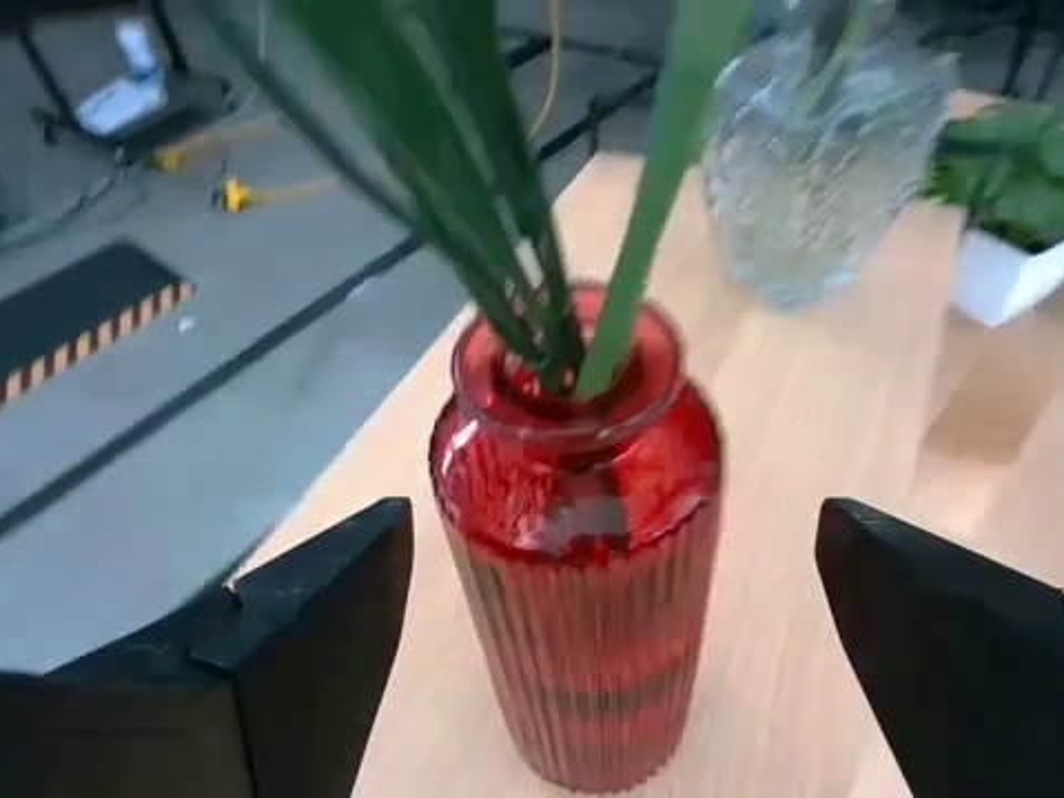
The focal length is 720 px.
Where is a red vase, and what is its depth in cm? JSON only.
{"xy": [575, 479], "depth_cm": 11.2}
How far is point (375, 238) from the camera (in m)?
2.281
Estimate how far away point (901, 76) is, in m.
0.247
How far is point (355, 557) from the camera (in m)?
0.083
